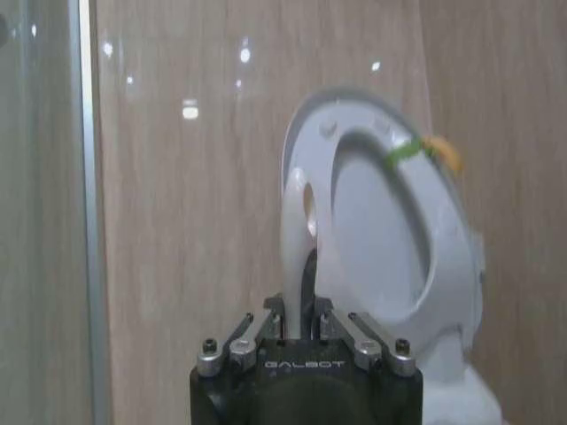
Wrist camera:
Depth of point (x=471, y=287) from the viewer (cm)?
54.4 centimeters.
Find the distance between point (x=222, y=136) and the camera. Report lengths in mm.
Roughly 853 millimeters from the viewpoint.
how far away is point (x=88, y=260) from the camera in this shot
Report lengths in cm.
About 67.7 centimeters from the camera.
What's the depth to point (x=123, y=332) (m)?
Roughly 0.710 meters.
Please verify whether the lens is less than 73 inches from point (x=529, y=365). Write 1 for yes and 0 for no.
1
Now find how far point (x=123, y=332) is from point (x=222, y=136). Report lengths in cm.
Straight line: 47.0 centimeters.
